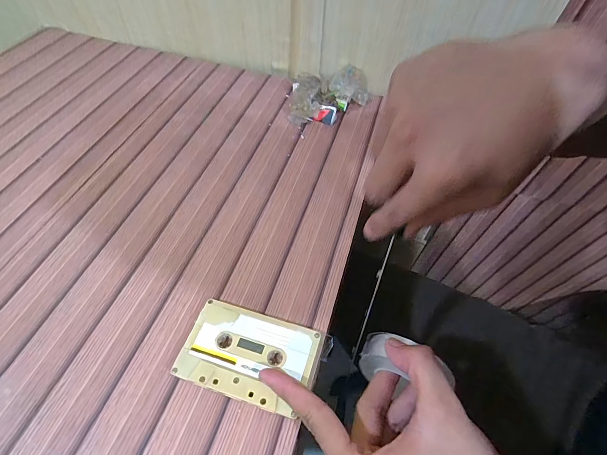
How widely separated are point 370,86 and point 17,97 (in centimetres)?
48.7

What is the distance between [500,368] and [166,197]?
43.6 centimetres

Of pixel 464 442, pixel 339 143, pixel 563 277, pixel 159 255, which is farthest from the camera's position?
pixel 563 277

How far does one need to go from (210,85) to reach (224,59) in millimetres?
67

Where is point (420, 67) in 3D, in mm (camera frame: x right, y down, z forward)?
(67, -92, 190)

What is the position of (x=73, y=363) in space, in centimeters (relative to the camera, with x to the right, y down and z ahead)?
(-17.8, 10.6, 25.7)

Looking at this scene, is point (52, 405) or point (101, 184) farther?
point (101, 184)

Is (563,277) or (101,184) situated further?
(563,277)

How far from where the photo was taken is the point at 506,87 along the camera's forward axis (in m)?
0.170

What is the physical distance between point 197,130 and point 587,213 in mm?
644

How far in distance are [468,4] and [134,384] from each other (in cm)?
49.5

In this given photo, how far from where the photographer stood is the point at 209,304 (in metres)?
0.278

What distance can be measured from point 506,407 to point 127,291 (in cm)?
41.1

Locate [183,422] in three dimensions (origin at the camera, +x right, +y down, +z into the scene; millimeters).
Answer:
(-86, 139, 237)

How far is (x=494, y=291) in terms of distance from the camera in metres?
0.798

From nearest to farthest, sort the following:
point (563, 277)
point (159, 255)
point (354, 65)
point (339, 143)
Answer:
point (159, 255)
point (339, 143)
point (354, 65)
point (563, 277)

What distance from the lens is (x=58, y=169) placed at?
374mm

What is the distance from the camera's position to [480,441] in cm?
18.7

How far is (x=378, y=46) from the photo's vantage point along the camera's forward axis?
0.434m

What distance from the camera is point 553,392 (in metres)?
0.368

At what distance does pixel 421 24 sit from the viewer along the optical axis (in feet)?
1.305

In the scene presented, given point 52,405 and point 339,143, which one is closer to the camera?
point 52,405

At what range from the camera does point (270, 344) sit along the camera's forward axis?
26.0 cm
